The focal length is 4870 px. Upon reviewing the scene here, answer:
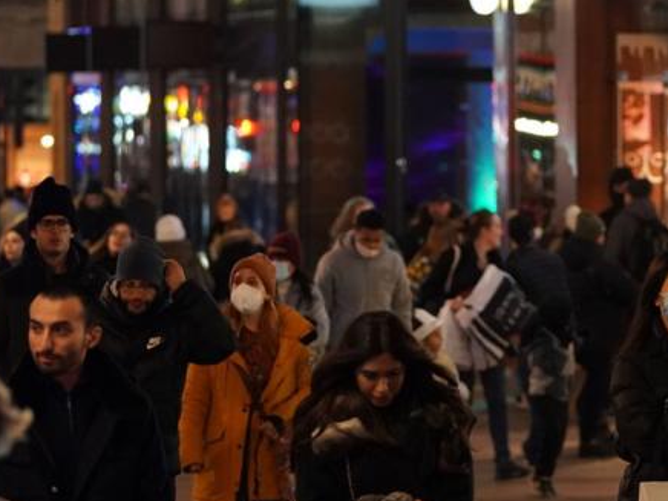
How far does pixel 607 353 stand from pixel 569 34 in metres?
12.4

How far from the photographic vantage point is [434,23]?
66.0 metres

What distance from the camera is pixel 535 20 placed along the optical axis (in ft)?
158

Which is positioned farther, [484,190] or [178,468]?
[484,190]

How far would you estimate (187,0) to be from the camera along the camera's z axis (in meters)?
75.0

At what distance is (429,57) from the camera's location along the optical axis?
66.3 m

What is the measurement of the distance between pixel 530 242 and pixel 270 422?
40.0 feet

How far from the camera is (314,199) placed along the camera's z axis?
209 ft

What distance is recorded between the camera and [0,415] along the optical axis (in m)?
8.92

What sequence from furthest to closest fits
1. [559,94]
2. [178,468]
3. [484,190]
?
1. [484,190]
2. [559,94]
3. [178,468]

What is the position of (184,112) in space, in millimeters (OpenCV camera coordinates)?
(-2320, -2142, 75660)

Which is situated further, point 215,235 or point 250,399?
point 215,235

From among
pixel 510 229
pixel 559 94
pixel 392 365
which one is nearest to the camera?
pixel 392 365

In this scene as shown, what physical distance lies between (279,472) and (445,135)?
149ft

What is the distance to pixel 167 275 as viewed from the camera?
20845 millimetres

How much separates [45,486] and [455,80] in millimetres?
53061

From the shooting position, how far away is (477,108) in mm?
66025

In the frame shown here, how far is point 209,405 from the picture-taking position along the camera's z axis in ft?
66.1

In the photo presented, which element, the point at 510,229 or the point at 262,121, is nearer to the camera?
the point at 510,229

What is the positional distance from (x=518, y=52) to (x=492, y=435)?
17150mm

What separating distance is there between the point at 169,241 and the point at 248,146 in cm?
3759

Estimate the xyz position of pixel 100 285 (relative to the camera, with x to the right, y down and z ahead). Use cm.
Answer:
(-104, 16, 2169)

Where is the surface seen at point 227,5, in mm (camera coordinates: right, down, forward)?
(-1550, -3568, 70878)
